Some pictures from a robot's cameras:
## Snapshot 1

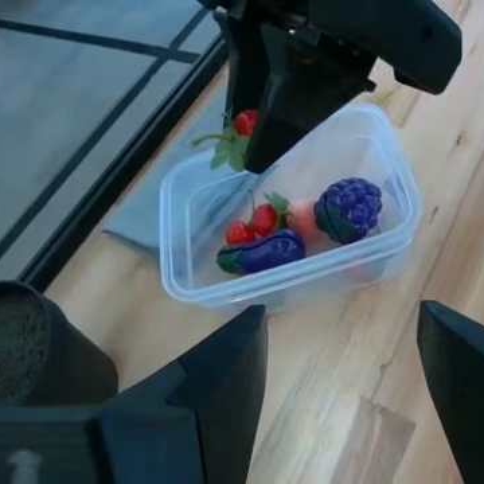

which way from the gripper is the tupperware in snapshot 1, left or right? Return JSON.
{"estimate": "right"}

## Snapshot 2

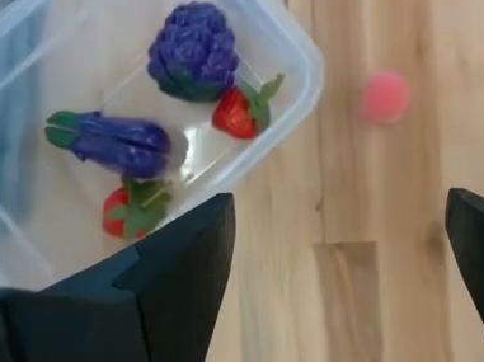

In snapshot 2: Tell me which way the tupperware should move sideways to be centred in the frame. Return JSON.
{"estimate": "right"}

